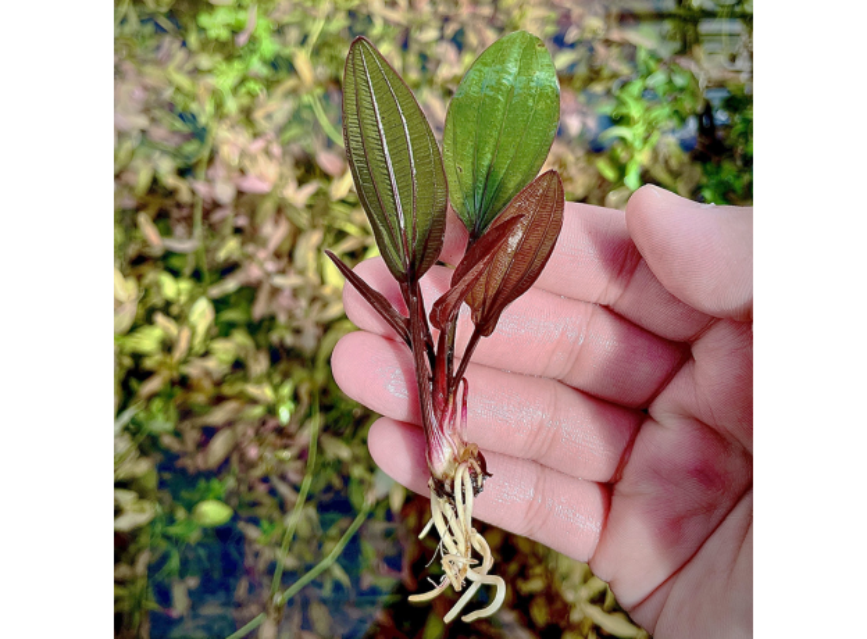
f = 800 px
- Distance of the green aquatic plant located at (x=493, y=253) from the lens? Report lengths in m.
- Somewhere near 0.169 m.
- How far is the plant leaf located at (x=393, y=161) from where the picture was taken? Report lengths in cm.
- The depth is 17.7 cm.
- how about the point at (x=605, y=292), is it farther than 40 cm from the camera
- no
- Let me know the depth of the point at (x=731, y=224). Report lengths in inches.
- The point at (x=731, y=224) sits about 7.0 in away.
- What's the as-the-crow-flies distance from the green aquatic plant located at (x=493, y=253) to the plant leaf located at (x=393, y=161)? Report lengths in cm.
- They're about 3.1 cm apart.
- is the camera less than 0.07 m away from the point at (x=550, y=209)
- no
